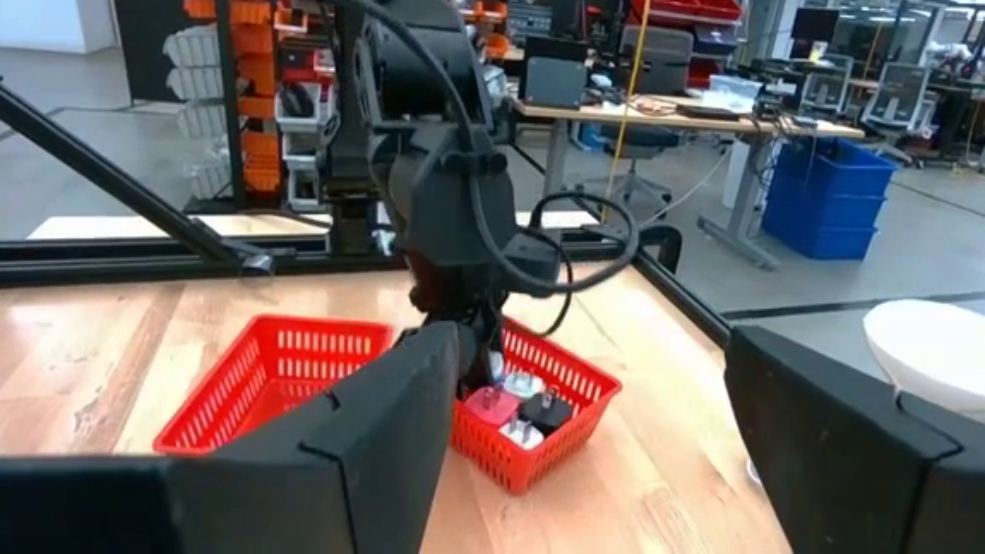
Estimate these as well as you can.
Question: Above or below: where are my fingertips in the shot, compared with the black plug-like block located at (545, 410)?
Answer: Above.

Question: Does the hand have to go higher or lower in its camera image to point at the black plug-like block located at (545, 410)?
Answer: Down.

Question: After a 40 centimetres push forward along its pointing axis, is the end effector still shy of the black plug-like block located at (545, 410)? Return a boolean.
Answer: False

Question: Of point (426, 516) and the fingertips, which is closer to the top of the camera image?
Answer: The fingertips.

